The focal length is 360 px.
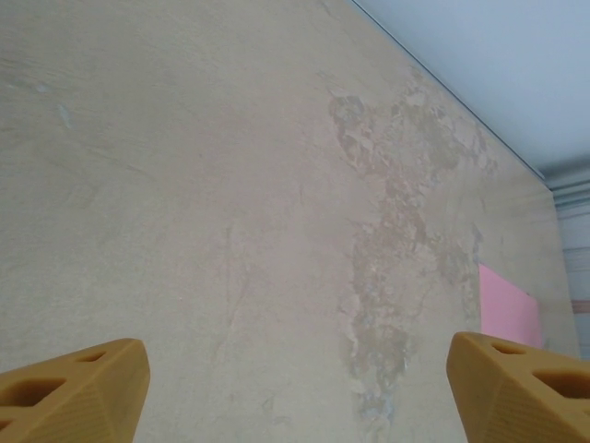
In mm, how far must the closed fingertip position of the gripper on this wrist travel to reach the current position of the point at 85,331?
131

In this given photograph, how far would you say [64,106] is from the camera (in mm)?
189

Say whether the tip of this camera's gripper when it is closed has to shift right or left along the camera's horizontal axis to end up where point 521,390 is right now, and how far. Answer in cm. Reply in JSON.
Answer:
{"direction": "right", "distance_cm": 4.1}

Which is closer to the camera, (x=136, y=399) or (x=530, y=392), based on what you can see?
(x=530, y=392)

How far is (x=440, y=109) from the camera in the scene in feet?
1.591

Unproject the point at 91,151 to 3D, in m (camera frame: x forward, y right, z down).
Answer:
(0.193, -0.108, -0.036)

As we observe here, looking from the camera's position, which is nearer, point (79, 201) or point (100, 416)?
point (100, 416)

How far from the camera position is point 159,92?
226 mm

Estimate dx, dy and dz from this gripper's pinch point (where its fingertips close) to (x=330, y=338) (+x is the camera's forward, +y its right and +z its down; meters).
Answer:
(0.180, 0.029, 0.057)

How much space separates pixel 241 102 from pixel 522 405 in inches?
9.75

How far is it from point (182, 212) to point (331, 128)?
0.553ft

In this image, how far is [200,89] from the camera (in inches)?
9.69

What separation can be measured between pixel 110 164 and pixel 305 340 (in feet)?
0.565

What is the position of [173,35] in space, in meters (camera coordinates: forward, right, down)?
(0.241, -0.080, -0.124)

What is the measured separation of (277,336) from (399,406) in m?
0.147

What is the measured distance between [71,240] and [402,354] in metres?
0.281

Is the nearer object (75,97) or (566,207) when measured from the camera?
(75,97)

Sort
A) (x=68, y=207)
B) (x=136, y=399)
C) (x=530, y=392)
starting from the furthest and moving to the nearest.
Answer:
1. (x=68, y=207)
2. (x=136, y=399)
3. (x=530, y=392)

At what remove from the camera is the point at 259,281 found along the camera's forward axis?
24.4 centimetres

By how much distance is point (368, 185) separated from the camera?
345 millimetres

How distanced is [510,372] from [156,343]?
0.571 feet

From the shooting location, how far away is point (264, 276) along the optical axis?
9.73 inches

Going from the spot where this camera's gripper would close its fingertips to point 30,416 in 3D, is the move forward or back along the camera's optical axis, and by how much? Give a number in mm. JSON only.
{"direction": "back", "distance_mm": 35}

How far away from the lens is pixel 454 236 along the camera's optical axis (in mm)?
437

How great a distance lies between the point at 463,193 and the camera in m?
0.477

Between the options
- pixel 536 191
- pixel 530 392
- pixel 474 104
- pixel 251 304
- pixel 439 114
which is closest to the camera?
pixel 530 392

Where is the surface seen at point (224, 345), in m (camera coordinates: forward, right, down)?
(0.218, -0.041, 0.077)
